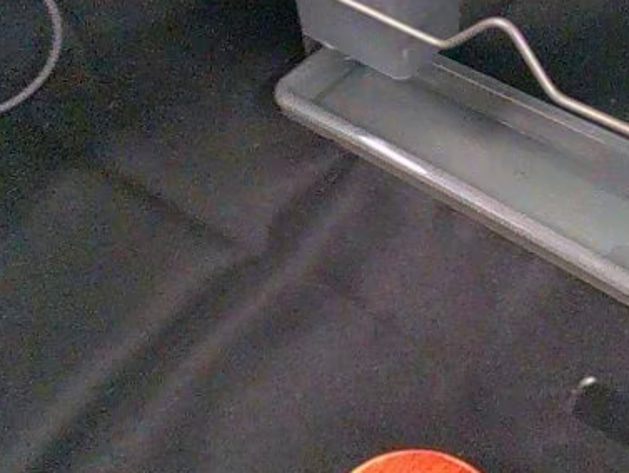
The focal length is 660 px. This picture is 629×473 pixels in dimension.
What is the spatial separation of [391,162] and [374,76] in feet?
0.189

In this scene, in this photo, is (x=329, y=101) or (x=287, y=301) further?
(x=329, y=101)

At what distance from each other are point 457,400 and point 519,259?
6.7 cm

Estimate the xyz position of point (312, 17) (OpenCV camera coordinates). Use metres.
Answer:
(0.000, -0.090, 0.281)

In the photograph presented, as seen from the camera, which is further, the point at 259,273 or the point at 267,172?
the point at 267,172

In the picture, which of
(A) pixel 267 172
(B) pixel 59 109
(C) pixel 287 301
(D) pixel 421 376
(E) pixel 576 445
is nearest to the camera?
(E) pixel 576 445

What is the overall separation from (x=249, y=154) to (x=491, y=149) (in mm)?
113

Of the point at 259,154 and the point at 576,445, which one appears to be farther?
the point at 259,154

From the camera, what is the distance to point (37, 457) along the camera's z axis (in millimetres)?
250

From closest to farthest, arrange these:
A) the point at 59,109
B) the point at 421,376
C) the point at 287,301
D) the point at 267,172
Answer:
the point at 421,376 < the point at 287,301 < the point at 267,172 < the point at 59,109

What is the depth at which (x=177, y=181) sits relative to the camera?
1.036 feet

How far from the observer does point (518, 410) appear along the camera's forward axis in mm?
234

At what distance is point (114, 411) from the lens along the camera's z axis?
256 millimetres

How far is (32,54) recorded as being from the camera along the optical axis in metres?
0.381

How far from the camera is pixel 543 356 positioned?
24.3 cm

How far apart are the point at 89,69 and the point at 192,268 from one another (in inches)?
5.60

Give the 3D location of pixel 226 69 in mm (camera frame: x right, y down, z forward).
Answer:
(-45, -85, 352)

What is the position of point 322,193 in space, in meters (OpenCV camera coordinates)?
(0.004, -0.019, 0.301)

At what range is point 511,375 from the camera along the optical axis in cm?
24.2

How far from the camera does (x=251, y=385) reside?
0.255m

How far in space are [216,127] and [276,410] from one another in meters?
0.148

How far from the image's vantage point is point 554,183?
0.917 ft

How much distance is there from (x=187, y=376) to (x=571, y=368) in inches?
5.86
